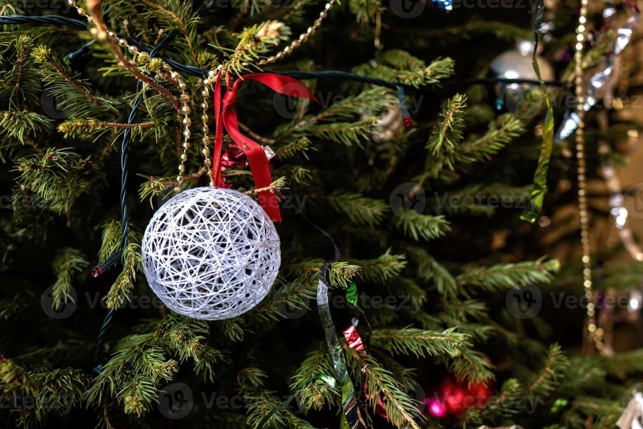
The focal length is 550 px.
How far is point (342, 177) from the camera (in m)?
0.441
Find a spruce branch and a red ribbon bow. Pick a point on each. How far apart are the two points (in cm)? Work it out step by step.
Spruce branch: at (419, 341), depth ≈ 34.6 cm
Red ribbon bow: at (244, 141), depth ≈ 32.1 cm
Gap across the image ≈ 16.4 cm
Depth gap = 34.6 - 32.1 = 2.5 cm
Straight-line distance = √(gap across the image² + depth gap²) = √(16.4² + 2.5²) = 16.6 cm
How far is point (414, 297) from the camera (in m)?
0.396
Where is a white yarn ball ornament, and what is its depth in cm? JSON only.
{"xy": [211, 253], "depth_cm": 29.2}
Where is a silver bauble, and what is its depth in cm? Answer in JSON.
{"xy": [520, 71], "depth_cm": 43.3}
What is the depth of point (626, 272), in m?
0.560
